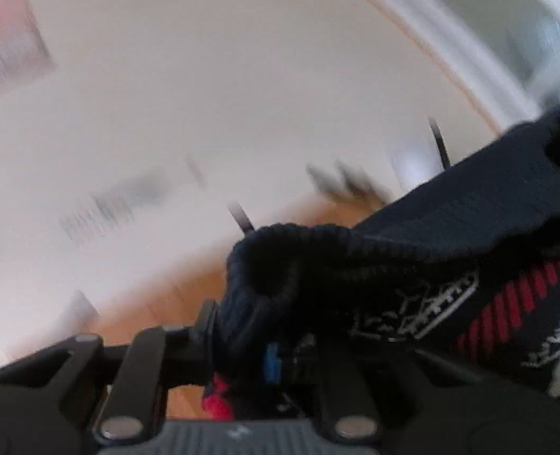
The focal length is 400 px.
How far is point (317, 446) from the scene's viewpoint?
0.187 ft

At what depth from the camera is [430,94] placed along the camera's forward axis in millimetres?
711

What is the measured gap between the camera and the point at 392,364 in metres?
0.082

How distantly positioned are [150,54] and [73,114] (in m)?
0.180

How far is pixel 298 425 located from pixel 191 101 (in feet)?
2.050

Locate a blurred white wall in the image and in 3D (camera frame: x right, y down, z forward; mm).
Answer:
[202, 63], at (-132, -291, 650)

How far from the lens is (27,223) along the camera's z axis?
512 millimetres

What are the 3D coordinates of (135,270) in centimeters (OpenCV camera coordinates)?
(-19.8, 6.0, 51.9)

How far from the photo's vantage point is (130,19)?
2.183ft

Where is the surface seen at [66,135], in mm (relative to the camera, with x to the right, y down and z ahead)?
(-347, -151, 566)

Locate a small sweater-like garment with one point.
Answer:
(467,234)

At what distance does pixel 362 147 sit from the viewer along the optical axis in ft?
2.101

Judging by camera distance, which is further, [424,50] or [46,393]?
[424,50]

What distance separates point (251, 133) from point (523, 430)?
59.7 centimetres

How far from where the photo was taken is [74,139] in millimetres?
567

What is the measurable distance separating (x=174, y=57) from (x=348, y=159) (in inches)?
14.03

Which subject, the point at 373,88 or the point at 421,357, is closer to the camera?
the point at 421,357

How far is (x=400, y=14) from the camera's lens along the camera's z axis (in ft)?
2.554

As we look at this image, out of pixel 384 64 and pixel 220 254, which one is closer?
pixel 220 254
